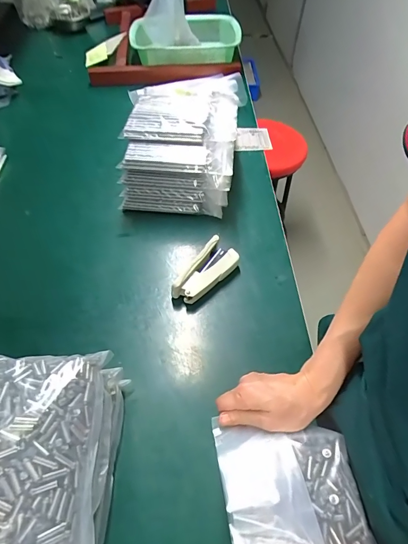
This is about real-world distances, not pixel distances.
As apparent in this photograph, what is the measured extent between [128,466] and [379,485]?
26.0 centimetres

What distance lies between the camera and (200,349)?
50.1 centimetres

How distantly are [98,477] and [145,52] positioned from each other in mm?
1049

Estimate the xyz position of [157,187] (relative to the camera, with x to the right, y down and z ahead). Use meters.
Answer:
(-0.082, -0.149, 0.636)

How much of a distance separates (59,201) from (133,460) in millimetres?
458

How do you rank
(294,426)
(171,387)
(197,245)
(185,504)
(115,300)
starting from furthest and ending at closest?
(197,245) > (115,300) > (171,387) > (185,504) > (294,426)

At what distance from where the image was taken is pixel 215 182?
608 mm

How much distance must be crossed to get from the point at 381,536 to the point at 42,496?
0.274 m

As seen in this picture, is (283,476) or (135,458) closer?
(283,476)

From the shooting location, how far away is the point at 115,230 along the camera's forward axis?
2.129ft

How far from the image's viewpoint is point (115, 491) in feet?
1.284

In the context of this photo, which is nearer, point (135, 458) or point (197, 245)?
point (135, 458)

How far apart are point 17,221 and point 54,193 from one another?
3.23 inches

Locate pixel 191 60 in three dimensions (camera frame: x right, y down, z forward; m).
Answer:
(-0.035, -0.591, 1.003)

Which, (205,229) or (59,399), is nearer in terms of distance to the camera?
(59,399)

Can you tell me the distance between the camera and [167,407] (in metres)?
0.447

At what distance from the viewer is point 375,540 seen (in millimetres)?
296

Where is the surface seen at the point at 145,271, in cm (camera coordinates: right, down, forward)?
(-9.5, 0.0, 58.5)

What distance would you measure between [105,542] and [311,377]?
26.9 centimetres

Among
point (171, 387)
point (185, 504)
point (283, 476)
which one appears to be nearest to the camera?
point (283, 476)

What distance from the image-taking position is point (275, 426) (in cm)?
34.9

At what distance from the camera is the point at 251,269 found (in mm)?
587

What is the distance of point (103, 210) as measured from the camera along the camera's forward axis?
67.0cm
